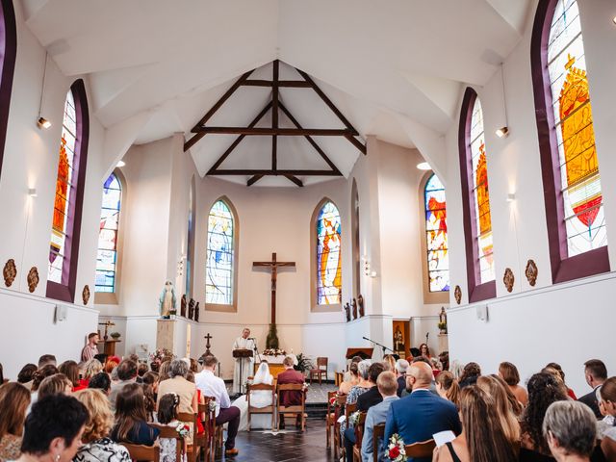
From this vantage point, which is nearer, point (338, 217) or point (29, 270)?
point (29, 270)

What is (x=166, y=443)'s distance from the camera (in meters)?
4.45

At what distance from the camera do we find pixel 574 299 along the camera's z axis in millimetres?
6664

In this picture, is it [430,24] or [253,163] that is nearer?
[430,24]

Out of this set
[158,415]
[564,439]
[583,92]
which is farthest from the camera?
[583,92]

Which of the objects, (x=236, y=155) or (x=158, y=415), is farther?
(x=236, y=155)

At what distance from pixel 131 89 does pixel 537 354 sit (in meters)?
8.18

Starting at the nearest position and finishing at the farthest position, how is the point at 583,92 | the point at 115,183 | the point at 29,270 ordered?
1. the point at 583,92
2. the point at 29,270
3. the point at 115,183

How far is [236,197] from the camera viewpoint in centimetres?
1975

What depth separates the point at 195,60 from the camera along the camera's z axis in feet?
36.4

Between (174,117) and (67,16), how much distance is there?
616cm

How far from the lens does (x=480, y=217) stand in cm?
1010

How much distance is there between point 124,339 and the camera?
1427 centimetres

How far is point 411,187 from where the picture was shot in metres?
16.0

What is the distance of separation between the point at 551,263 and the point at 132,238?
11.0m

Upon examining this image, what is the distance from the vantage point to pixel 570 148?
7.16 m

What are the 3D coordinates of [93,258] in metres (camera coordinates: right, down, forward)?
(-4.21, 0.54, 11.04)

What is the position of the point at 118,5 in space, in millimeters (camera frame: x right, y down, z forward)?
(-2801, -3343, 8312)

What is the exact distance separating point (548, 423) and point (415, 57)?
869cm

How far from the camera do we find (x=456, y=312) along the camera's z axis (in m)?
10.6

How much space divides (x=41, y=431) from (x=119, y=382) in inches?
139

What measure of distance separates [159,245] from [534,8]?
10379 millimetres

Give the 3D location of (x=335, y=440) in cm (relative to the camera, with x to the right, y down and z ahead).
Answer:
(35, 266, 714)
